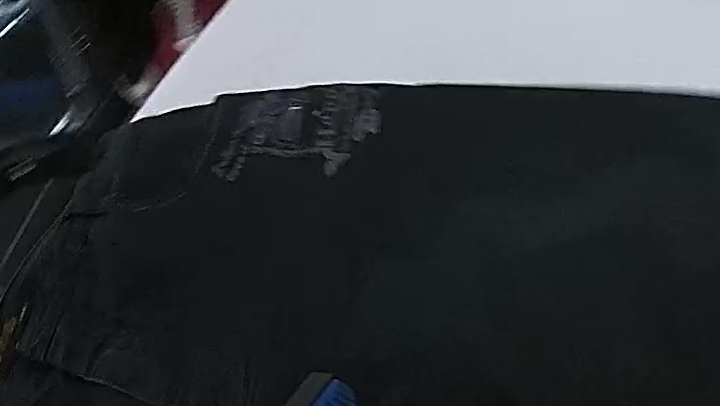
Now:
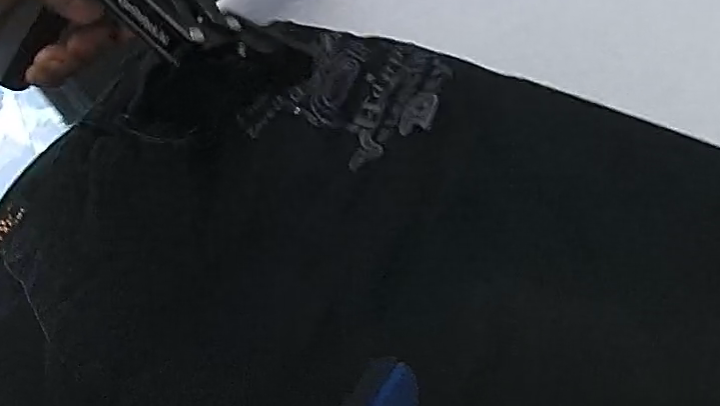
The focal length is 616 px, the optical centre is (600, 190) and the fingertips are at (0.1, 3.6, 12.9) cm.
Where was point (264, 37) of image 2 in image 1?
[213, 110]
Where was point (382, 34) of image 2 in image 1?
[312, 84]
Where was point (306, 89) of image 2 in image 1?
[265, 133]
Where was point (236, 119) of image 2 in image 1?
[212, 172]
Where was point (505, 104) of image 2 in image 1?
[428, 98]
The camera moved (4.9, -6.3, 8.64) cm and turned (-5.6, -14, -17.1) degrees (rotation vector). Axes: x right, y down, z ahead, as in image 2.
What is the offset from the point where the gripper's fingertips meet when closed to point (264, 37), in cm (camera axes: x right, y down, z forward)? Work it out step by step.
Same point in image 1: (213, 110)
Lens distortion: too large to triangulate
Depth ≈ 28.2 cm
Right of the camera ≈ -17.7 cm
Down from the camera ≈ -8.0 cm
From the fingertips = (right, down, depth) - fingertips = (-17.7, -8.0, 28.2) - (0.1, 3.6, 12.9) = (-17.8, -11.6, 15.3) cm
Between the fingers? no
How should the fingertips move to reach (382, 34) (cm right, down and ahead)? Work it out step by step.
Same point in image 1: (312, 84)
Lens distortion: too large to triangulate
Depth ≈ 31.0 cm
Right of the camera ≈ -11.7 cm
Down from the camera ≈ -8.4 cm
From the fingertips = (right, down, depth) - fingertips = (-11.7, -8.4, 31.0) - (0.1, 3.6, 12.9) = (-11.8, -12.0, 18.1) cm
Between the fingers? no
